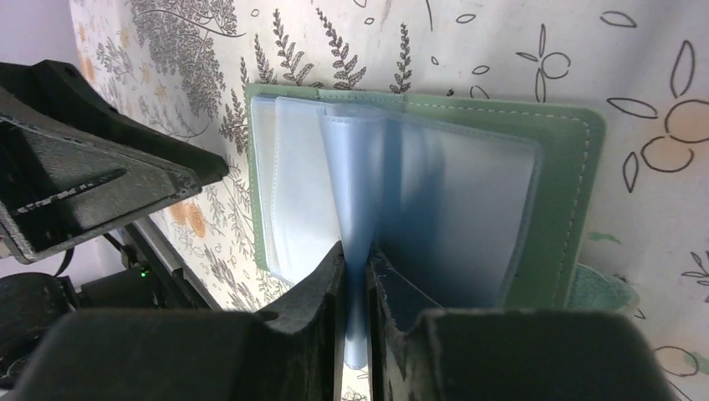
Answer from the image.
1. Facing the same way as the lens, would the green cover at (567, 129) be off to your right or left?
Right.
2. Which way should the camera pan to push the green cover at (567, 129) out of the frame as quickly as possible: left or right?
Left.
